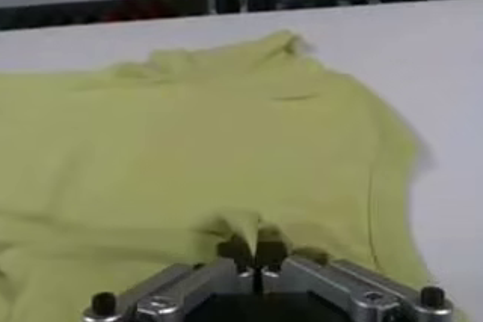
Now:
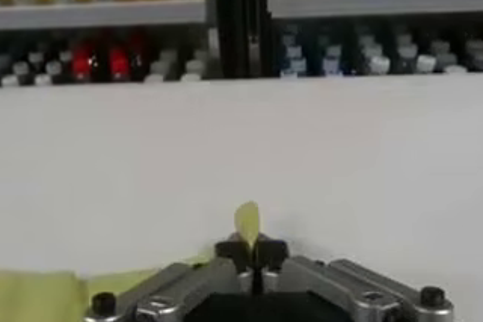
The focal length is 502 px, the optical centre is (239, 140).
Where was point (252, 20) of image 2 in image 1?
out of view
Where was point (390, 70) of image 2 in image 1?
hidden
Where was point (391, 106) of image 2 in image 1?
[299, 26]
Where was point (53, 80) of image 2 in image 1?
hidden
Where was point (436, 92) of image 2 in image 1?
[330, 18]
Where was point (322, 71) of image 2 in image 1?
hidden
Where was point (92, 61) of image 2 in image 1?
hidden
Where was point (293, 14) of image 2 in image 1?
out of view
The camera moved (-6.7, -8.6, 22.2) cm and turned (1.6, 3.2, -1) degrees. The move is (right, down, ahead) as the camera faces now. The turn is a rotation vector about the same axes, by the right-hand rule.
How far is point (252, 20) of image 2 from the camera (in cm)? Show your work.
Match in image 1: out of view, so can't triangulate
Depth ≈ 80.3 cm
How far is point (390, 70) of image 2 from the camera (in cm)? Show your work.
Match in image 1: hidden, so can't triangulate
Depth ≈ 93.5 cm
